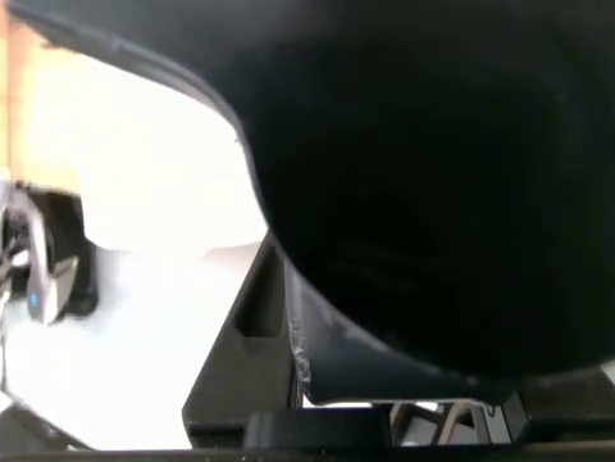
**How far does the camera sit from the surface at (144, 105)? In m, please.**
Looks like 0.401 metres.

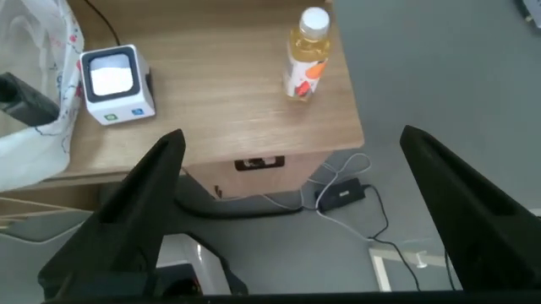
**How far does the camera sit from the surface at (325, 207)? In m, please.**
Looks like 1.099 metres.

